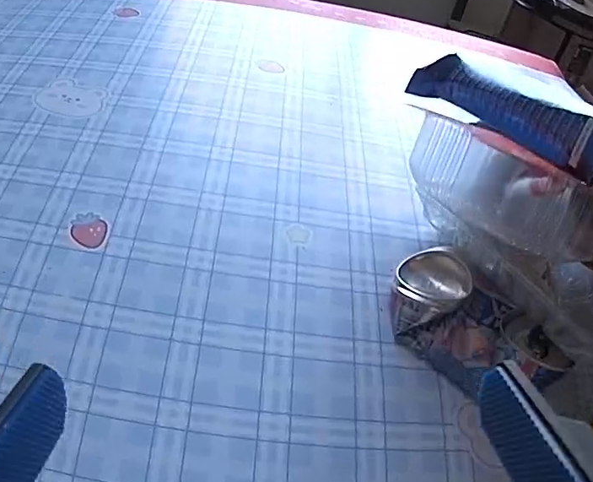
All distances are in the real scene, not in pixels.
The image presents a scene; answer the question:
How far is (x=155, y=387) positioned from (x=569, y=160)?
24.6cm

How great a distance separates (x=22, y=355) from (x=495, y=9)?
1.64 m

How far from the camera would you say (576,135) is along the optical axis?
0.24 meters

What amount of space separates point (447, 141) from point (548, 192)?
0.08 metres

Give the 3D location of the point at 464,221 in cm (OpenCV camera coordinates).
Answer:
(10.3, -1.2, 30.8)

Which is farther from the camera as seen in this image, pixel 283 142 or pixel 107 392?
pixel 283 142

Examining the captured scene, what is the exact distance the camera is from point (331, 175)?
0.39m

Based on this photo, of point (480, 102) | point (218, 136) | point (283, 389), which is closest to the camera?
point (283, 389)

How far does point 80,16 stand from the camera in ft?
1.62

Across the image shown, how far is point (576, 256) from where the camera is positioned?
0.28 m

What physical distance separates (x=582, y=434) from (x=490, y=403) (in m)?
0.03

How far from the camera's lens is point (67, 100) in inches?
15.58

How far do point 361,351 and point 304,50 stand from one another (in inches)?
13.40

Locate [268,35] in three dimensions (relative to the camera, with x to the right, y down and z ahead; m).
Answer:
(-0.028, -0.217, 0.521)

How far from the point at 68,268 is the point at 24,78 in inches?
8.81

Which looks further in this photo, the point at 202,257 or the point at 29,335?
the point at 202,257

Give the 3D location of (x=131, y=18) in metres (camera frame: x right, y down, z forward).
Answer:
(-0.176, -0.238, 0.502)

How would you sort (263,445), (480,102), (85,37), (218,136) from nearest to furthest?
(263,445) → (480,102) → (218,136) → (85,37)

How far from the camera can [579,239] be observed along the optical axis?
0.27 meters

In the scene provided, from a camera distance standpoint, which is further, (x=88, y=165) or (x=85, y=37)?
(x=85, y=37)

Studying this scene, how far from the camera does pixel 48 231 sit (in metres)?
0.31

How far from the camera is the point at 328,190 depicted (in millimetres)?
380

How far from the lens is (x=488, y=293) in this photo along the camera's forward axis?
30.9 cm
